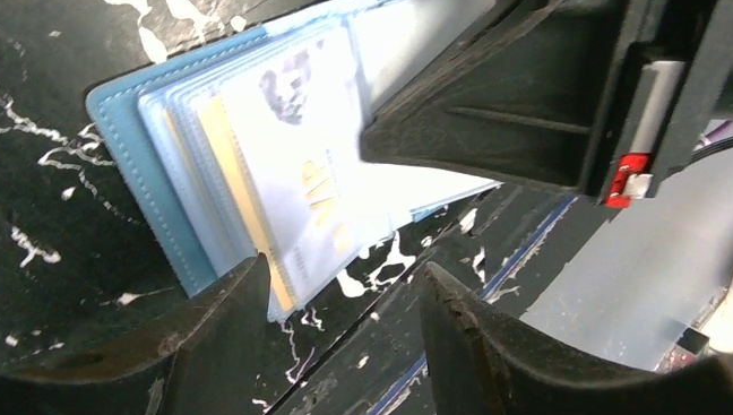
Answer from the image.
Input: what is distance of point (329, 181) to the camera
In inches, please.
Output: 7.2 in
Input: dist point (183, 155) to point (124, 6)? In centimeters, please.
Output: 4.4 cm
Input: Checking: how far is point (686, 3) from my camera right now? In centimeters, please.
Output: 13.8 cm
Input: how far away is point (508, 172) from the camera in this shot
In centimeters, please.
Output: 17.7 cm
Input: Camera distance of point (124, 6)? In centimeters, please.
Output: 13.0 cm
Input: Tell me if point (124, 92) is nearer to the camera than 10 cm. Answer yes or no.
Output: No
